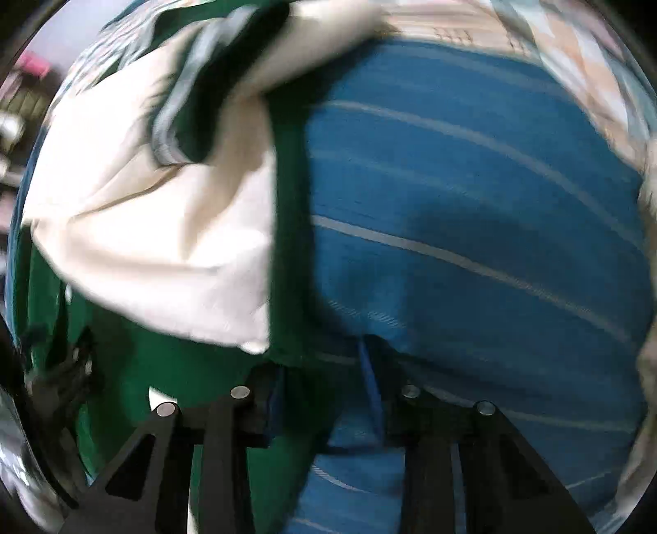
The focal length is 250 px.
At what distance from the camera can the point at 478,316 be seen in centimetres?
8.7

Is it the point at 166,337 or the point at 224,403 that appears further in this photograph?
the point at 166,337

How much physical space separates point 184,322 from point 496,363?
13.0 centimetres

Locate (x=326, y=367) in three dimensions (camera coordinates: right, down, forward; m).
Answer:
(0.000, 0.036, 0.100)

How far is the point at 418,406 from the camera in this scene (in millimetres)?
62

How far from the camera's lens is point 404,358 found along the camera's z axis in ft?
0.320

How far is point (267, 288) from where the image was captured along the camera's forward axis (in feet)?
0.287

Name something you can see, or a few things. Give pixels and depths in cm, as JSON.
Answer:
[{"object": "blue bedspread", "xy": [472, 246], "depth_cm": 8.4}, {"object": "cream sleeve", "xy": [164, 229], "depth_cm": 8.5}]

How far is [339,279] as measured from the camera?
98mm

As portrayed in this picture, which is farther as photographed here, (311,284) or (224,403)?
(311,284)

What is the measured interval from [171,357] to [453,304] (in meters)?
0.134

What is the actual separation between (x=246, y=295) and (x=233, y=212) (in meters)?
0.030

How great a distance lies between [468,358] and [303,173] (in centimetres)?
9.9

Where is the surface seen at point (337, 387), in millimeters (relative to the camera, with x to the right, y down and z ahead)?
(4, 45, 100)

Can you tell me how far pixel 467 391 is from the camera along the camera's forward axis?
0.092 m

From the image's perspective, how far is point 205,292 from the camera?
0.084 meters

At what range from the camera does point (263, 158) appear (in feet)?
0.271
